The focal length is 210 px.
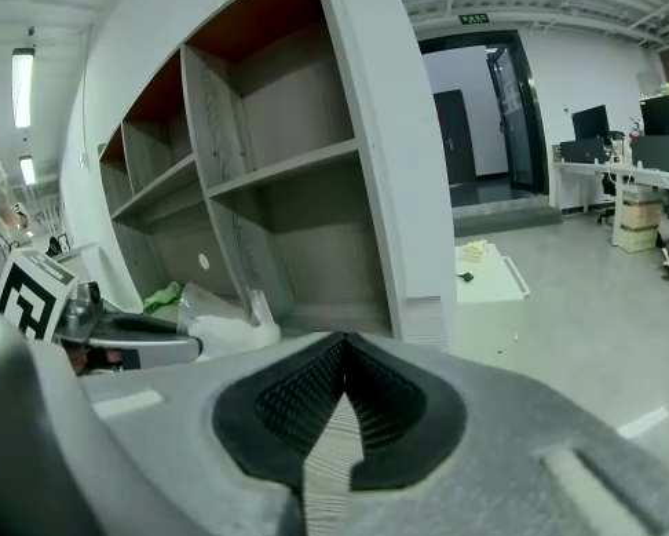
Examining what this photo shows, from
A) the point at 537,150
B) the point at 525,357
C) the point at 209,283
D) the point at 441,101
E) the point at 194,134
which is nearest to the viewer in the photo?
the point at 194,134

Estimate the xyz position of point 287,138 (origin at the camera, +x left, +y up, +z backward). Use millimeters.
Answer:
(90, 232, -329)

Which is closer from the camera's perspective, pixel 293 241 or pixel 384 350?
pixel 384 350

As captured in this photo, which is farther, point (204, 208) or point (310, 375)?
point (204, 208)

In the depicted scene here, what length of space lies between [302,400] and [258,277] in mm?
338

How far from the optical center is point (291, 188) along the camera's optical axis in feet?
1.216

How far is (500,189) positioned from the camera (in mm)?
2558

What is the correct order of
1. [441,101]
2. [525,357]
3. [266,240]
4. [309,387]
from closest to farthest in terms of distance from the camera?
[309,387] → [266,240] → [525,357] → [441,101]

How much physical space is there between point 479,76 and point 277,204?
404.8cm

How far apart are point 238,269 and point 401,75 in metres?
0.410

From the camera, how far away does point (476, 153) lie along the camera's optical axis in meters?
2.691

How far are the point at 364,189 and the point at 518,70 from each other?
3501mm

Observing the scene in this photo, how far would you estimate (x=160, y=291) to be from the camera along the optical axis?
63.1 centimetres

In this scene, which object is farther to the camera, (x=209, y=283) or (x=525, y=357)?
(x=525, y=357)

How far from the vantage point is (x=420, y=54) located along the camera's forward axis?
19.7 cm

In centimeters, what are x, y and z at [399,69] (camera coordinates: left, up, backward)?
(-9.6, 29.5, -21.8)

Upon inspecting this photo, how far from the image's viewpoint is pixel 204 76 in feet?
0.774

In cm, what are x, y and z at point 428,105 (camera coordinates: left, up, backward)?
(-13.9, 23.8, -23.2)

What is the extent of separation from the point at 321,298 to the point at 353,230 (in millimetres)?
175

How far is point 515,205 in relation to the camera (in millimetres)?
2021

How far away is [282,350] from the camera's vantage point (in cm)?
8.8

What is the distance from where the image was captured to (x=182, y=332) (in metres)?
0.194

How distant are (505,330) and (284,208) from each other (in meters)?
0.802
